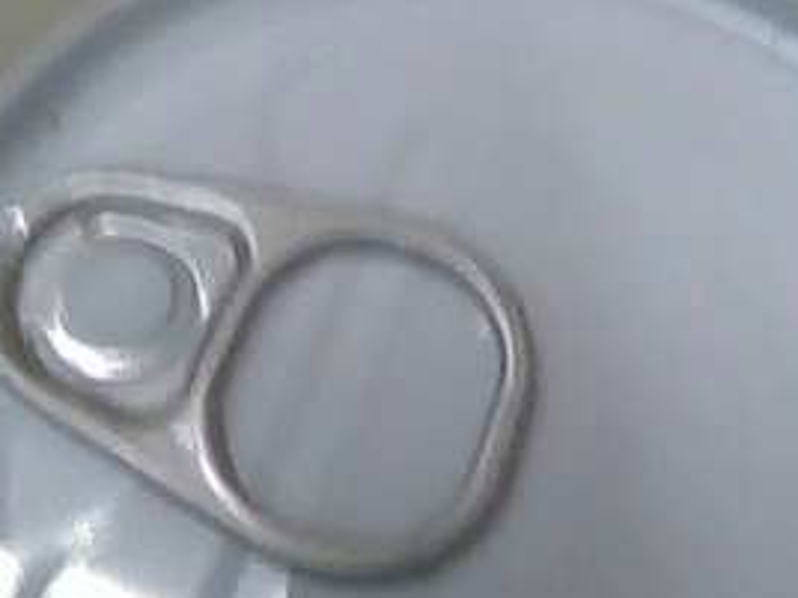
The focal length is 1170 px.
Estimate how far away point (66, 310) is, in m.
0.104
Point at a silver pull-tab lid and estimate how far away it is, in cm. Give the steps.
Position in the image: (123, 290)
Edges: (218, 525), (279, 194)
Apparent size = √((279 - 218)² + (525 - 194)²) = 337 px
Real size ≈ 3.0 cm
Depth = focal length × real size / apparent size = 1170 × 3.0 / 337 = 10.4 cm
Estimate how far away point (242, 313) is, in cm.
10.2
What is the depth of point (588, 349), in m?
0.099
